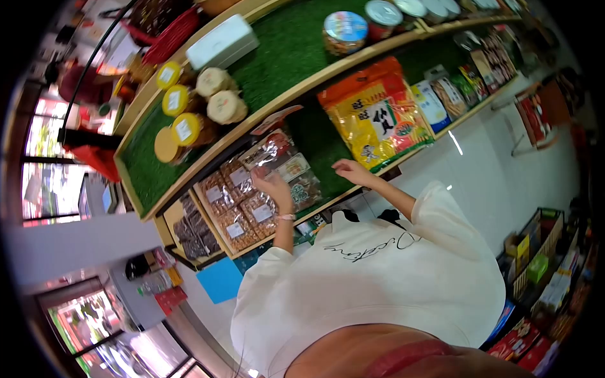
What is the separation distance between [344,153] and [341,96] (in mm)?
247

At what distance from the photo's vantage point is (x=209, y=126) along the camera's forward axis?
1.332 ft

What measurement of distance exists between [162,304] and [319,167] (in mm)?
2425

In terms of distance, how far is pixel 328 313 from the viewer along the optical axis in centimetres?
19.0

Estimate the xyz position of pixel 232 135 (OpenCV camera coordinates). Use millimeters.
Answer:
(-184, -139, 476)

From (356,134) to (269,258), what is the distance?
1.918ft

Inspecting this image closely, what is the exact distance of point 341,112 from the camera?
0.75 meters

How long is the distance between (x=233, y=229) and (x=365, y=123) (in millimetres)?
761

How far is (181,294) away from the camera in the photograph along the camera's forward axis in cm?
176.8

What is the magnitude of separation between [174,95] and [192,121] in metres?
0.09

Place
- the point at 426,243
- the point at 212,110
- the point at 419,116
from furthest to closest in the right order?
the point at 419,116 → the point at 212,110 → the point at 426,243

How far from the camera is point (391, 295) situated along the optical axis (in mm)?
182

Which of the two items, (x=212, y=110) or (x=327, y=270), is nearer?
(x=327, y=270)

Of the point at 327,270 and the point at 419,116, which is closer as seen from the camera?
the point at 327,270

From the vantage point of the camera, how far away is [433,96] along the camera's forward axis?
73.2cm

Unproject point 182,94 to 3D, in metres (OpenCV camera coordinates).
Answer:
(-0.266, -0.209, 0.339)

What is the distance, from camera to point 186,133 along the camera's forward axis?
35.4 centimetres

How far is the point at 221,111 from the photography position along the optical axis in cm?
36.2

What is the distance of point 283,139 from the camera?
76.4 cm

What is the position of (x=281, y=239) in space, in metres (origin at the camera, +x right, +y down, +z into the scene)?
(-0.057, 0.135, 0.516)

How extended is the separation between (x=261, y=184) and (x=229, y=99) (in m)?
0.25

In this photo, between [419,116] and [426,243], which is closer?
[426,243]

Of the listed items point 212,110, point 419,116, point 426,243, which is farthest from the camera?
point 419,116
